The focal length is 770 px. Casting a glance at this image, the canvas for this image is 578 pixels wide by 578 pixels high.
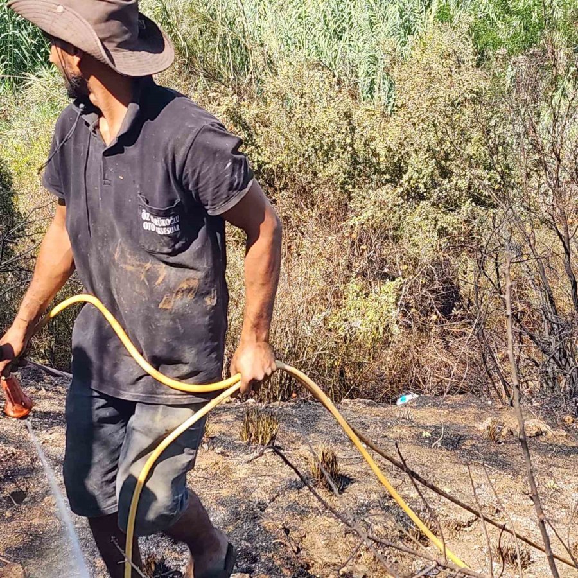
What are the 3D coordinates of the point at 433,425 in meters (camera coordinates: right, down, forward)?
(0.97, 0.91, 5.16)

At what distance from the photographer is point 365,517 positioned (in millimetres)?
3814

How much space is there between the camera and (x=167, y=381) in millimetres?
2479

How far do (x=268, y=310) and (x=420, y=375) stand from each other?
3.82m

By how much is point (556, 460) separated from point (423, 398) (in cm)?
138

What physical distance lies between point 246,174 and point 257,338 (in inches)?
20.9

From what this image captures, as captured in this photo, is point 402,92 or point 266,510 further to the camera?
point 402,92

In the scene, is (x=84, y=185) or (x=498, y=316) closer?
(x=84, y=185)

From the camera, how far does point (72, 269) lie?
286cm

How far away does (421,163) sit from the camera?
22.8 ft

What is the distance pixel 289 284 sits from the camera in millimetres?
6109

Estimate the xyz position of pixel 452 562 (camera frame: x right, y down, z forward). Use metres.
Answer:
(0.62, 1.04, 2.92)

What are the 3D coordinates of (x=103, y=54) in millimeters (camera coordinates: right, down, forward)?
(-545, -689, 2268)

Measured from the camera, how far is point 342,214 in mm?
7566

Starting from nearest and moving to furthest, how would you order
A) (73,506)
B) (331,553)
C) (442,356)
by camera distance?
(73,506) → (331,553) → (442,356)

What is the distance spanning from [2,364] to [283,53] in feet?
27.2

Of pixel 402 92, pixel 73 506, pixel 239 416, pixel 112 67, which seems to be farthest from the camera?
pixel 402 92

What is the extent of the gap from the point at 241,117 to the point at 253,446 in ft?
14.6

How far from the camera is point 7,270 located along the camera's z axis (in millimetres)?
5723

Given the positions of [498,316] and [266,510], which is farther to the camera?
[498,316]

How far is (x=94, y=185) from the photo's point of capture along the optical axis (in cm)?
246

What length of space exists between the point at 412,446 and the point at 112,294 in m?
2.71

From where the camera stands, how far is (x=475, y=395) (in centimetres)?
583
